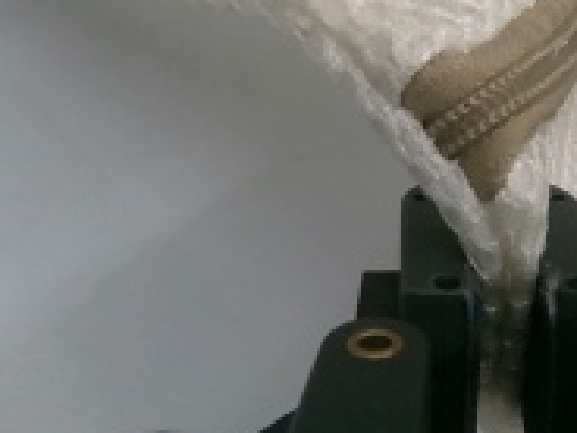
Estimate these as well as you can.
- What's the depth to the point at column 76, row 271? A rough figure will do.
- 12 centimeters
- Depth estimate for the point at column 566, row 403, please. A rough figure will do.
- 7 centimeters
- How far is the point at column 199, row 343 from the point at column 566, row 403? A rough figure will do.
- 7 centimeters
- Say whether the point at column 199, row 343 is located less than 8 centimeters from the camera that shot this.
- no
